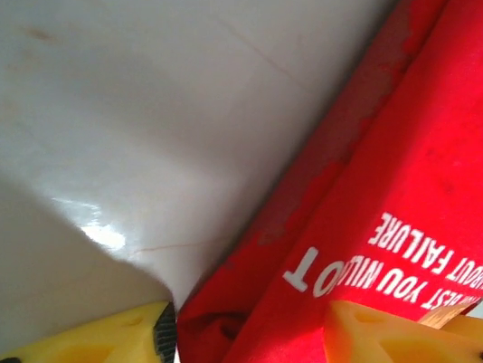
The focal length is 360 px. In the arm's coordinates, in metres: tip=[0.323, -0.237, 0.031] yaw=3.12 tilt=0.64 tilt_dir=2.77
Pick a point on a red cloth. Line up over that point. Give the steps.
Red cloth: pixel (403, 221)
Spot straight below the gripper: (248, 319)
Gap right in the picture ≈ 0.050 m
Gap up in the picture ≈ 0.013 m
Picture right, in the arm's axes = (cos(yaw), sin(yaw)) = (cos(3.12), sin(3.12)) = (-1.000, 0.022)
Picture up, in the arm's axes = (-sin(yaw), cos(yaw)) = (-0.022, -1.000)
Move = gap right × picture right + gap up × picture up = 0.050 × (-1.000, 0.022) + 0.013 × (-0.022, -1.000) = (-0.050, -0.012) m
Goal = tip + move = (0.323, -0.237) + (-0.050, -0.012) = (0.273, -0.249) m
Distance to move = √((-0.050)² + (-0.012)²) = 0.051 m
Lined up before the move (within 0.02 m)? 0.051 ≥ 0.02, so no
